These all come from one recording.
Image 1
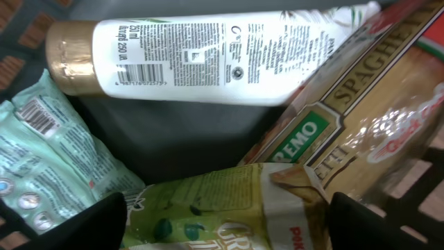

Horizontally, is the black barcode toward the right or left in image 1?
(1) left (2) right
1
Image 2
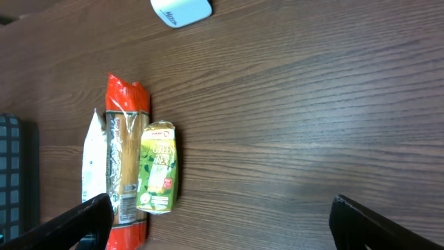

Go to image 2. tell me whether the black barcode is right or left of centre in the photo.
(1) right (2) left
2
